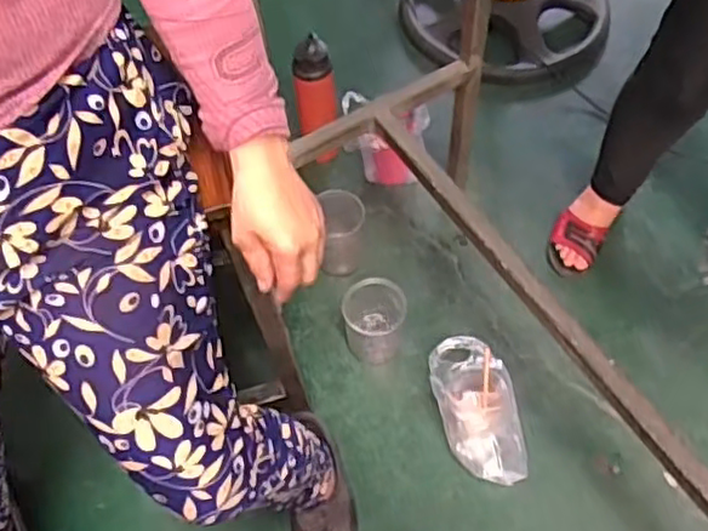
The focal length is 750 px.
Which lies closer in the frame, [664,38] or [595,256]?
[664,38]

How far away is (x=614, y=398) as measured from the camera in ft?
3.053

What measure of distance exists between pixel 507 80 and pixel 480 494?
0.962m

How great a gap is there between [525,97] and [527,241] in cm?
42.0

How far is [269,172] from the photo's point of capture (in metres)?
0.616

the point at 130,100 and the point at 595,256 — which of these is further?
the point at 595,256

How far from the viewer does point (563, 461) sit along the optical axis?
4.022ft

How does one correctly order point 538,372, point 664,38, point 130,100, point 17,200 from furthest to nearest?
1. point 538,372
2. point 664,38
3. point 130,100
4. point 17,200

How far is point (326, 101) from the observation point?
1.437 metres

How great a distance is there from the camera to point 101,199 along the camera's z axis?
23.88 inches

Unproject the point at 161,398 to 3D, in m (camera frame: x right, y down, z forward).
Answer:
(-0.171, 0.118, 0.666)

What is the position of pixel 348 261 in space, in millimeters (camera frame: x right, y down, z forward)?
(-11, -8, 1471)

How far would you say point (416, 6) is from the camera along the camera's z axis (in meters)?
1.871

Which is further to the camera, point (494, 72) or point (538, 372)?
point (494, 72)

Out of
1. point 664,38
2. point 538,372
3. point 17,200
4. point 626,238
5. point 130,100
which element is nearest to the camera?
point 17,200

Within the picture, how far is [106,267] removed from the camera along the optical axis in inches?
24.26

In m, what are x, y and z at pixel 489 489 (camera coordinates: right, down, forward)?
(0.218, 0.360, 1.202)

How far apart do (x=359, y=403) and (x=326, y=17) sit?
1.000 metres

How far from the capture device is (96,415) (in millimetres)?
659

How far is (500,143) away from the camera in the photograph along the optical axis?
5.457 feet

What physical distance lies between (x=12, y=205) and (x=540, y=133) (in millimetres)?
1322

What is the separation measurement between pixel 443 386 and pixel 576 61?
1040mm

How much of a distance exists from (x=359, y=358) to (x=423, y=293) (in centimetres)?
18.4
